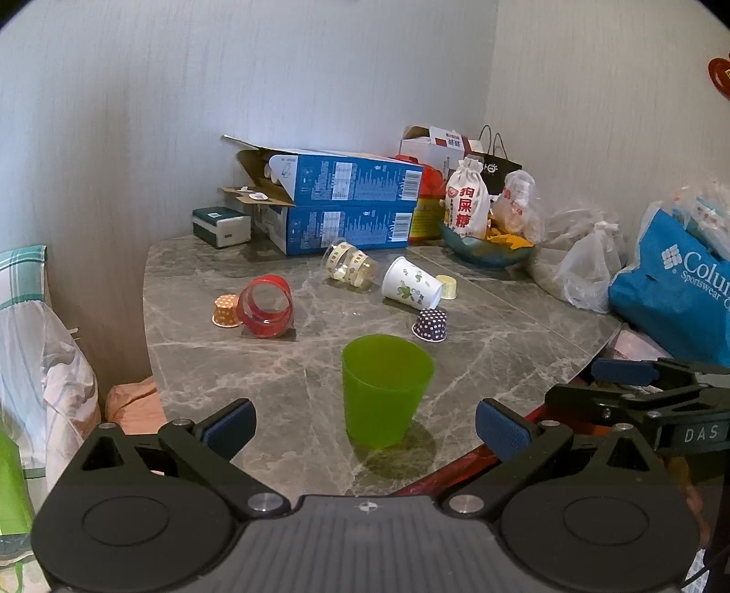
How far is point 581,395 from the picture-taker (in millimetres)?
141

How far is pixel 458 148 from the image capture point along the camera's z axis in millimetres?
919

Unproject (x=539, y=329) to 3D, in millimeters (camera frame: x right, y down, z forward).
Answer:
(294, 11, 519)

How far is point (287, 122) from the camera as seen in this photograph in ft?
2.381

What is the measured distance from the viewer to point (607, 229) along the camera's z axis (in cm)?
66.6

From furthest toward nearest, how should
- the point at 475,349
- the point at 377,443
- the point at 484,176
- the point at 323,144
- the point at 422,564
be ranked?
the point at 484,176, the point at 323,144, the point at 475,349, the point at 377,443, the point at 422,564

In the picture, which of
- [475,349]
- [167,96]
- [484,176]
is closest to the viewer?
[475,349]

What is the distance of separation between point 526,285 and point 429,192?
1.068 ft

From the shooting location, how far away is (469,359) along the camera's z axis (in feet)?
1.382

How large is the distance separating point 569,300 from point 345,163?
53.4cm

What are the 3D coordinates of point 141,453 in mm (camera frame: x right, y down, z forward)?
(-63, 37, 76)

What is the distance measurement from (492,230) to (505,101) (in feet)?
2.067

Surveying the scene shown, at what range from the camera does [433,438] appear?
0.302m

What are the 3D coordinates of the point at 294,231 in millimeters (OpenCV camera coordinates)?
(-134, -173, 626)

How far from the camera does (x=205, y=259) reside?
1.961ft

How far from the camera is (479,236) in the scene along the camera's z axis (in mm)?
713

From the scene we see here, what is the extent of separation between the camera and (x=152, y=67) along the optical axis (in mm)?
465

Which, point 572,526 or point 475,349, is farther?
point 475,349

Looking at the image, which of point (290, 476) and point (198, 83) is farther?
point (198, 83)

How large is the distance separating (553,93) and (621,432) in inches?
47.73

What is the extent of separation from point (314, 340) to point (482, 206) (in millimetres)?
509

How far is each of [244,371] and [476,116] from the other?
1.199 metres

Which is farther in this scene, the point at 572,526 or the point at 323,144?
the point at 323,144
